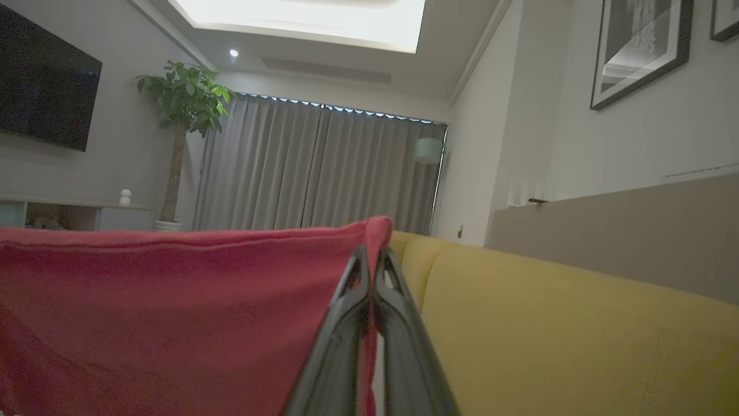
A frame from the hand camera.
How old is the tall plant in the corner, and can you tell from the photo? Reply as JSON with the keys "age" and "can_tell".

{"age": null, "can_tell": false}

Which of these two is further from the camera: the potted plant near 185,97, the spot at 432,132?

It would be the spot at 432,132.

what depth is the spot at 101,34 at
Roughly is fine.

Maybe 2.1 meters.

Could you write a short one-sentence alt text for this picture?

A low view across a living room shows a gripper with red cloth beside yellow upholstery, with closed curtains in the background.

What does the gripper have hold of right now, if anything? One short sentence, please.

The gripper's jaws are pinching the edge of a piece of red fabric.

